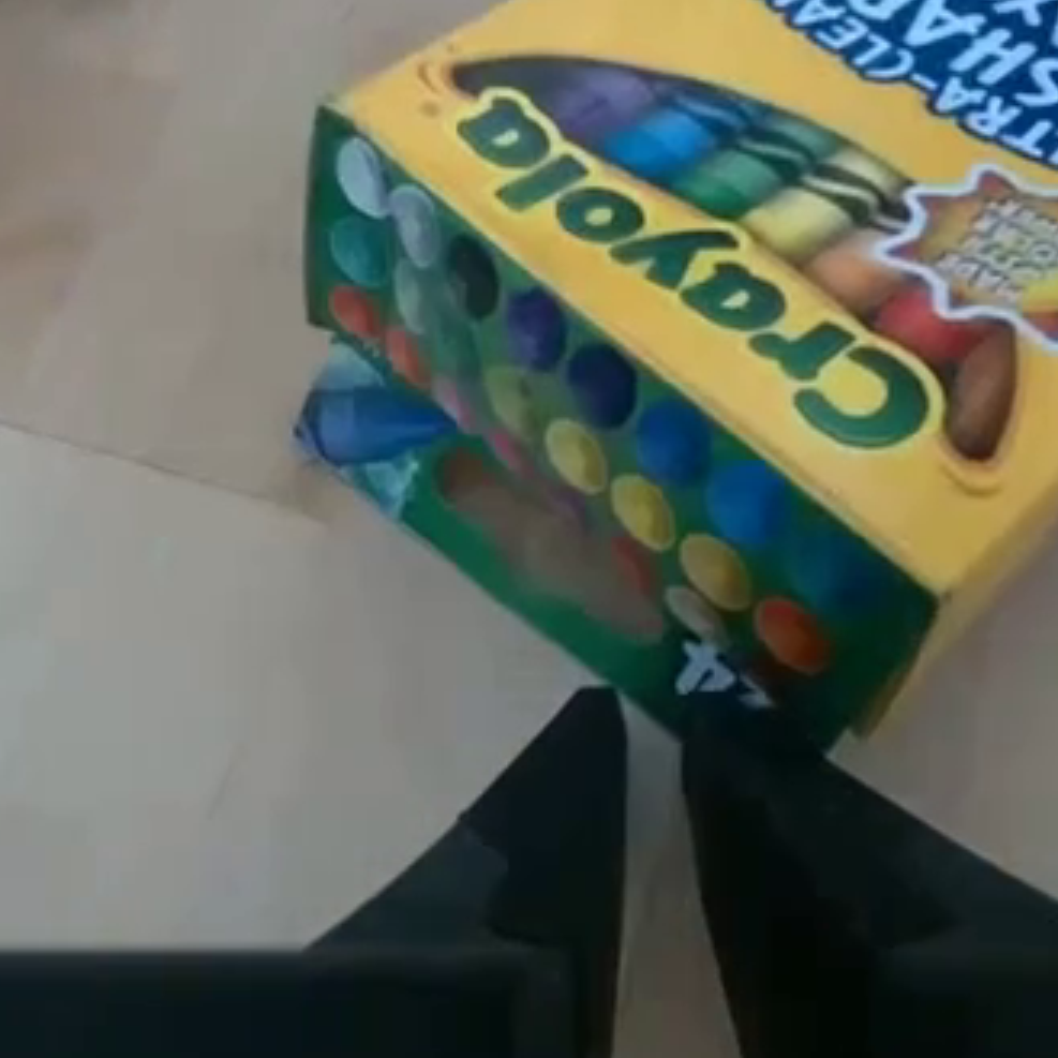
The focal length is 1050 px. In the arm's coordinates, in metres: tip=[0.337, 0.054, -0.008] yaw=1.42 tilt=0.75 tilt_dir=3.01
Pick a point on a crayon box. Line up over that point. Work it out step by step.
Crayon box: pixel (821, 294)
Spot straight below the gripper: (663, 741)
Gap right in the image ≈ 0.011 m
Gap up in the image ≈ 0.027 m
Image right, in the arm's axes = (cos(yaw), sin(yaw)) = (cos(1.42), sin(1.42)) = (0.150, 0.989)
Image up, in the arm's axes = (-sin(yaw), cos(yaw)) = (-0.989, 0.150)
Move = gap right · image right + gap up · image up = 0.011 · (0.150, 0.989) + 0.027 · (-0.989, 0.150) = (-0.025, 0.015) m
New position = tip + move = (0.337, 0.054) + (-0.025, 0.015) = (0.312, 0.069) m
Length of the move = √((-0.025)² + 0.015²) = 0.029 m
Lined up before the move (within 0.02 m)? 0.029 ≥ 0.02, so no
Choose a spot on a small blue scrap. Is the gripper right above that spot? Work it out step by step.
Small blue scrap: pixel (374, 445)
Spot straight below the gripper: (663, 741)
Gap right in the image ≈ -0.031 m
Gap up in the image ≈ 0.031 m
Image right, in the arm's axes = (cos(yaw), sin(yaw)) = (cos(1.42), sin(1.42)) = (0.150, 0.989)
Image up, in the arm's axes = (-sin(yaw), cos(yaw)) = (-0.989, 0.150)
Move = gap right · image right + gap up · image up = -0.031 · (0.150, 0.989) + 0.031 · (-0.989, 0.150) = (-0.035, -0.026) m
New position = tip + move = (0.337, 0.054) + (-0.035, -0.026) = (0.302, 0.028) m
Length of the move = √((-0.035)² + (-0.026)²) = 0.044 m
Lined up (within 0.02 m)? 0.044 ≥ 0.02, so no
